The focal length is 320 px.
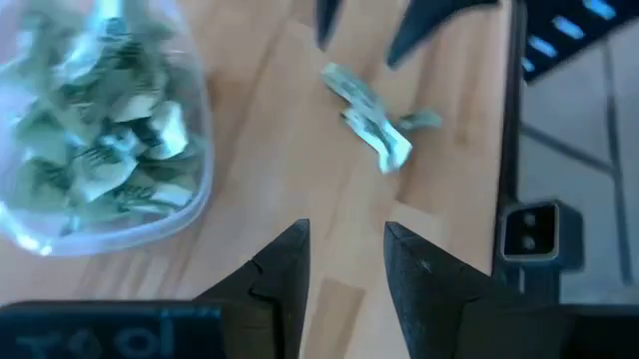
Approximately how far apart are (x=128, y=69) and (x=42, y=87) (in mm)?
37

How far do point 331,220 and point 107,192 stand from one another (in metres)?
0.135

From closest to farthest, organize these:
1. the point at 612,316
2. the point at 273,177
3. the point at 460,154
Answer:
the point at 612,316 → the point at 273,177 → the point at 460,154

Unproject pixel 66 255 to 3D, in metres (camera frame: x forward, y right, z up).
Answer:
(0.176, -0.140, -0.040)

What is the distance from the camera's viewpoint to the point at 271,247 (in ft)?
0.275

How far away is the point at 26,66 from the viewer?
0.153 m

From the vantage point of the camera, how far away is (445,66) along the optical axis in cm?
30.8

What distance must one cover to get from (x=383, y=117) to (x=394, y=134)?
0.055 ft

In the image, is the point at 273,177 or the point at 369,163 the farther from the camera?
the point at 369,163

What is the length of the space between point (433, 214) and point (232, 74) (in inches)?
7.41

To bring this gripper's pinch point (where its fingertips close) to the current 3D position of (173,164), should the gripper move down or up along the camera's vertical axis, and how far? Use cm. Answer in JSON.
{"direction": "up", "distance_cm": 2.9}

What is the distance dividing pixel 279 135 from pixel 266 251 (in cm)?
16.3

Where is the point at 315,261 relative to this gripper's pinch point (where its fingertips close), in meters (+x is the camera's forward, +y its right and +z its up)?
(0.107, -0.015, -0.034)

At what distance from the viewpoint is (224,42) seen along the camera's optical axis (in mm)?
243

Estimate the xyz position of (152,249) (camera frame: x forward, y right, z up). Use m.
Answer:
(0.189, -0.100, -0.040)

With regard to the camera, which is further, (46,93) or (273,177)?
(273,177)

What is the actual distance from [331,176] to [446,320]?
0.579 feet

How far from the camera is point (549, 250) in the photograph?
0.218 m

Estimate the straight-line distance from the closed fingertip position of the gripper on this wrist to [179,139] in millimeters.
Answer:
102

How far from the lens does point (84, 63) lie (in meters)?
0.155

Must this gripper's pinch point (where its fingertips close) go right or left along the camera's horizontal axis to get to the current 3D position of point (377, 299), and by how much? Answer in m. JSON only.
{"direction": "right", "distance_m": 0.029}

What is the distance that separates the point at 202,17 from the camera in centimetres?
24.3

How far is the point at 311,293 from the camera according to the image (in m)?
0.210

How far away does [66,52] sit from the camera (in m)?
0.158

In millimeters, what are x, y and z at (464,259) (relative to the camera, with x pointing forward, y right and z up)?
(253, 112, -61)

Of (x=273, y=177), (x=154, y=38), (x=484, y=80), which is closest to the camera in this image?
(x=154, y=38)

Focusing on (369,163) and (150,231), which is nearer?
(150,231)
